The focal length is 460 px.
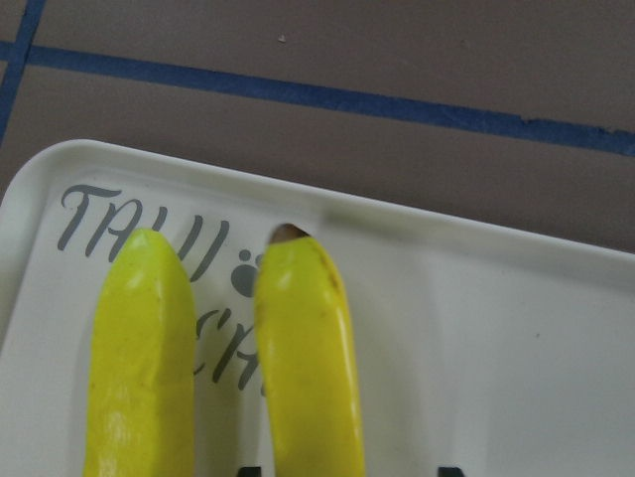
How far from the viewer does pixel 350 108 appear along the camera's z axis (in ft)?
0.649

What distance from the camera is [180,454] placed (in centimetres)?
15.5

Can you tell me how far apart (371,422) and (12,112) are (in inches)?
8.47

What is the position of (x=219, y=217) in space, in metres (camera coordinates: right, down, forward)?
(-0.042, -0.010, 0.196)

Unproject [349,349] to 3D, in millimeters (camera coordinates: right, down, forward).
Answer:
(11, 36, 153)

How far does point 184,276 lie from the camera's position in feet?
0.569

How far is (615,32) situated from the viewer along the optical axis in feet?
0.618

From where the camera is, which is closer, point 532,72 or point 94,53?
point 532,72

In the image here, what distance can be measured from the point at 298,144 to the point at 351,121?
0.081 ft

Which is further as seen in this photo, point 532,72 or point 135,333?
point 532,72

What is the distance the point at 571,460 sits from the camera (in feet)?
0.544

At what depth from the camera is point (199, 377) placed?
187 millimetres

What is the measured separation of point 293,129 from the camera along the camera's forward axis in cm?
19.9

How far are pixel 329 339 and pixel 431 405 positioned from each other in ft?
0.183

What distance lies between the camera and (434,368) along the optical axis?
0.579 ft

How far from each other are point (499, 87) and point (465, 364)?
11.3 cm

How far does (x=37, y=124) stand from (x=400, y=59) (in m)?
0.170

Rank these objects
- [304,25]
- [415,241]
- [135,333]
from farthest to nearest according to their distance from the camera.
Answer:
[304,25]
[415,241]
[135,333]

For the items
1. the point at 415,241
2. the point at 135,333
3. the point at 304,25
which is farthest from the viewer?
the point at 304,25

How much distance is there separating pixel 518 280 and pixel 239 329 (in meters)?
0.111

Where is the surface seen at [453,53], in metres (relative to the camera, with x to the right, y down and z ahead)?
(0.058, -0.080, 0.196)

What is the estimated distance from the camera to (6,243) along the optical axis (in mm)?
199

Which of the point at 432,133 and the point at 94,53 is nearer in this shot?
the point at 432,133
